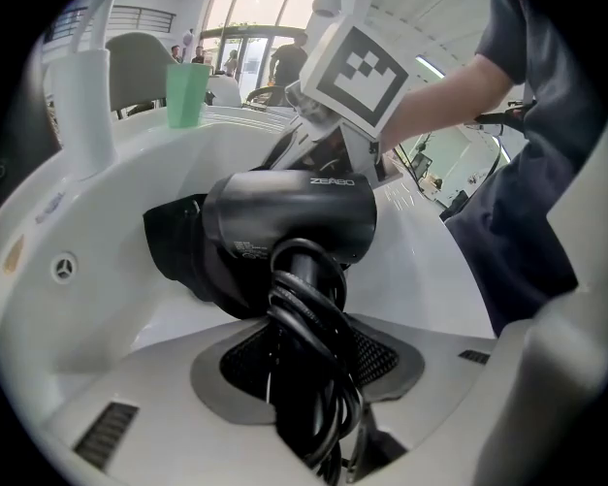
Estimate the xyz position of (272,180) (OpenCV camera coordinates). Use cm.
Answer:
(-2.5, -4.8, 10.7)

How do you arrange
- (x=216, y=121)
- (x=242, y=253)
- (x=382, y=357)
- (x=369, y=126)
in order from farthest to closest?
(x=216, y=121), (x=242, y=253), (x=369, y=126), (x=382, y=357)

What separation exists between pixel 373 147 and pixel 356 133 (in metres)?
0.02

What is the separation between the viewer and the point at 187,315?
0.15m

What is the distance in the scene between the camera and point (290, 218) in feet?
0.34

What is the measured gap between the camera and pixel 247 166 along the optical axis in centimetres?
23.7

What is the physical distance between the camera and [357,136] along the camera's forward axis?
9.0cm

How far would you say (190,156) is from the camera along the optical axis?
160 mm

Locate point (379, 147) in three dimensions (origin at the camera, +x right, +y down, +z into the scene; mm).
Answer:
(61, -77, 98)

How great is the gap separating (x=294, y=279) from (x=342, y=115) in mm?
112

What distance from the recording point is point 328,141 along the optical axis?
9.9 centimetres

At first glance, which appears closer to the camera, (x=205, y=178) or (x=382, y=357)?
(x=382, y=357)

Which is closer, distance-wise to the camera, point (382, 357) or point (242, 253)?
point (382, 357)

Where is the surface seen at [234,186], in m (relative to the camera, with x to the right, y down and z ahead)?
(-0.057, -0.046, 0.108)

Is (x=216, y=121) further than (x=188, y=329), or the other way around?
(x=216, y=121)

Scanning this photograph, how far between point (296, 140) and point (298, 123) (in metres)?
0.03

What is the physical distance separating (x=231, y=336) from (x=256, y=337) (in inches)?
0.62

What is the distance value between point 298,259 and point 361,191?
6.9cm

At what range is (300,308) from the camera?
0.275 feet

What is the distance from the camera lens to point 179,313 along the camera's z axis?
0.14m

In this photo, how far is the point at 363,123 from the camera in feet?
0.26

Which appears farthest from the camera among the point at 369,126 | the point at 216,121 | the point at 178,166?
the point at 216,121

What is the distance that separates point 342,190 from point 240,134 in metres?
0.22
